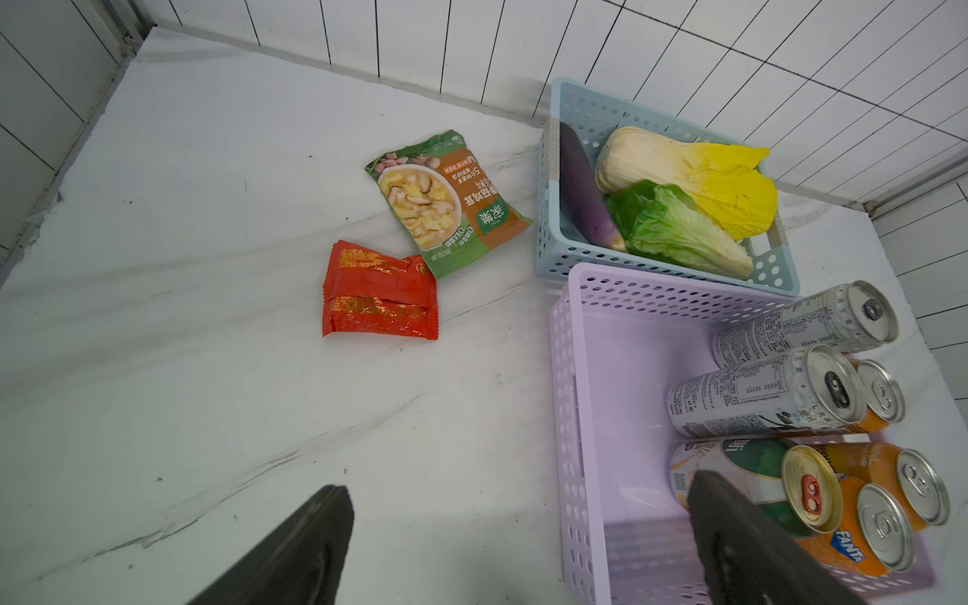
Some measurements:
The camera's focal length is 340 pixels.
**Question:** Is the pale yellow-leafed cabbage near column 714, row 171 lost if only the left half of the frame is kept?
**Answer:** Yes

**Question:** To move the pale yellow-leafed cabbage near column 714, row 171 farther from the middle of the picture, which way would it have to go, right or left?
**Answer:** Right

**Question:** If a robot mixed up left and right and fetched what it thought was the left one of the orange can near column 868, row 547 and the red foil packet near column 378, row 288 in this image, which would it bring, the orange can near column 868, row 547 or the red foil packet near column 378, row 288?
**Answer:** The orange can

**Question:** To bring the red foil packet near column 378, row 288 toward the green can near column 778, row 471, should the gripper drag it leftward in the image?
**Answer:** No

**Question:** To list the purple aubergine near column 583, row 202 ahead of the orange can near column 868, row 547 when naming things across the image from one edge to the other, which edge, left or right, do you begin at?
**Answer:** Left

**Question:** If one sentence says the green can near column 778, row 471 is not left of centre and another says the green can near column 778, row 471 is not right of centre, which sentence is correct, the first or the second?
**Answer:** The first

